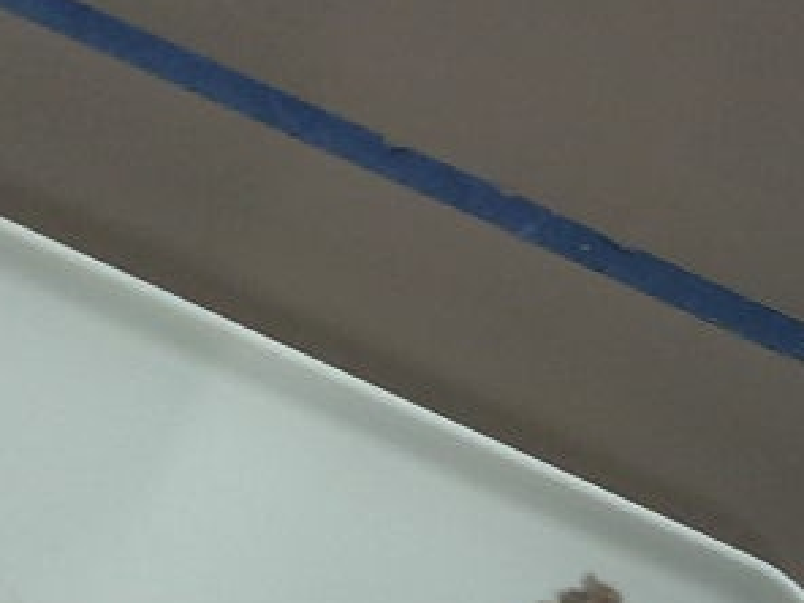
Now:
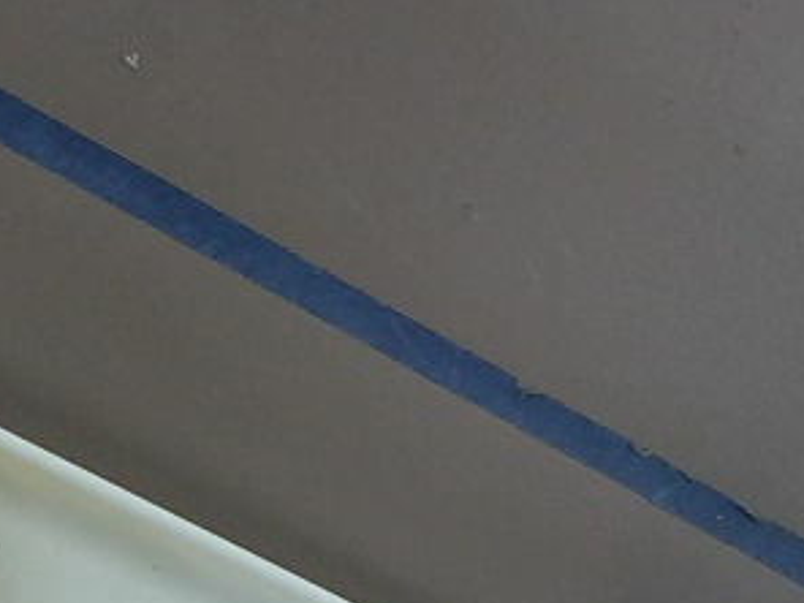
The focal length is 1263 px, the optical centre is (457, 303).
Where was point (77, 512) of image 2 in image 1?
[19, 260]
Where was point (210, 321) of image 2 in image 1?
[117, 107]
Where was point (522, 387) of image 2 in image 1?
[389, 142]
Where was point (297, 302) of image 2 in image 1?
[187, 86]
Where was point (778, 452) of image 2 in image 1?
[644, 186]
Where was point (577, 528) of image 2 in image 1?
[446, 261]
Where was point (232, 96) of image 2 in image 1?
out of view
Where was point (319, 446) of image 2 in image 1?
[212, 202]
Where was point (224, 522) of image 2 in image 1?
[138, 267]
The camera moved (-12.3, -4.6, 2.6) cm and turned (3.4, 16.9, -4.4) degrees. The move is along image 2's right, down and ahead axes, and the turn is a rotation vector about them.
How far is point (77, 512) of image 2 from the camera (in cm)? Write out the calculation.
Same point in image 1: (19, 260)
Lens distortion: small
With the camera's turn undone = (19, 260) rotated by (-3.4, -16.9, 4.4) degrees = (-458, 280)
Shift in x = -458 − 77 = -535 px
Pixels from centre = -458 − 457 = -915 px
Depth = (focal length × move right − pixels from centre × move ahead) / shift = (1263 × (-12.3) − (-915) × 2.6) / (-535) = (-15534.9 − (-2379)) / (-535) = -13155.9 / (-535) = 24.6 cm
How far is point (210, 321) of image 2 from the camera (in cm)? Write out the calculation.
Same point in image 1: (117, 107)
Lens distortion: small
With the camera's turn undone = (117, 107) rotated by (-3.4, -16.9, 4.4) degrees = (-309, 118)
Shift in x = -309 − 210 = -519 px
Pixels from centre = -309 − 457 = -766 px
Depth = (focal length × move right − pixels from centre × move ahead) / shift = (1263 × (-12.3) − (-766) × 2.6) / (-519) = (-15534.9 − (-1991.6)) / (-519) = -13543.3 / (-519) = 26.1 cm
